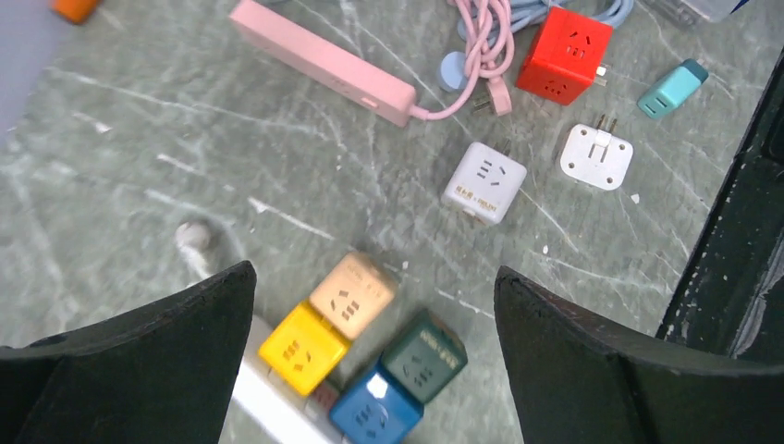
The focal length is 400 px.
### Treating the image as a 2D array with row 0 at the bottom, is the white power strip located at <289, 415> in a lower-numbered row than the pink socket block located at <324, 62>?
yes

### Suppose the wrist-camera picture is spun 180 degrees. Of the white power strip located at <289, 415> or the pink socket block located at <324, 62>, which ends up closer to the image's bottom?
the pink socket block

